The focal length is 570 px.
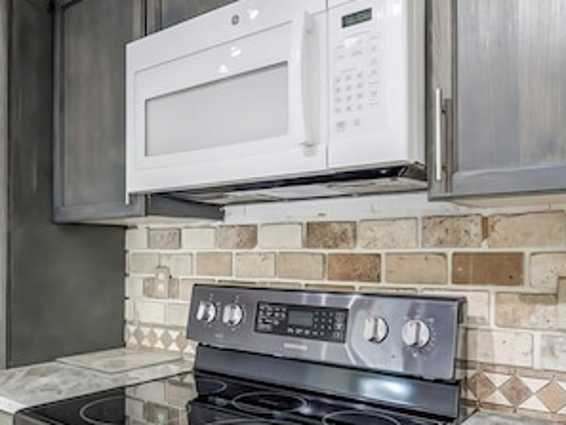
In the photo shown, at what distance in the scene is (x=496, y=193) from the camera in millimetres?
1103

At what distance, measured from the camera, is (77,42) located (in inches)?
75.4

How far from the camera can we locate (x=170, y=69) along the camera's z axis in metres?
1.51

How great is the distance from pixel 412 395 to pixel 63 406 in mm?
865

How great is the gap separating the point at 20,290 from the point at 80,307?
0.27 metres

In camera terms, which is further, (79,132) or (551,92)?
(79,132)

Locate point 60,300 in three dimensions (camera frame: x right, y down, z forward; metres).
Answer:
(-0.81, 0.32, 1.99)

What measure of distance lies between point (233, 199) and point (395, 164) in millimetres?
713

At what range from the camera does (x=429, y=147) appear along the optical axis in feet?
3.83

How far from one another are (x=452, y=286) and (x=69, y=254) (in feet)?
4.39

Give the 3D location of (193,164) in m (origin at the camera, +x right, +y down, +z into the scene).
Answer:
(-0.23, -0.12, 1.45)

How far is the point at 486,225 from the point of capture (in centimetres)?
143

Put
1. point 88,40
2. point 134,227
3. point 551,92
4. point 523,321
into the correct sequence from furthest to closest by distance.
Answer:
point 134,227 > point 88,40 > point 523,321 > point 551,92

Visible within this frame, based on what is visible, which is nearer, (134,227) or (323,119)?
(323,119)

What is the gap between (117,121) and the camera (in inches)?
69.3

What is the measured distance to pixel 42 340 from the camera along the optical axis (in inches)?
75.2

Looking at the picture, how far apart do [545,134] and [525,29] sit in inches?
7.7

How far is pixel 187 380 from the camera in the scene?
1.70 m

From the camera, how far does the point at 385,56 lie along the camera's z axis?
1145 millimetres

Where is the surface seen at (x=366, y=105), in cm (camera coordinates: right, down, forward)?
(16, -21, 116)

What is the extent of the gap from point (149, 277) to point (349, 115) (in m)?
1.25

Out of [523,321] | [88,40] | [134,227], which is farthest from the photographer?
[134,227]

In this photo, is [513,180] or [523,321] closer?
[513,180]
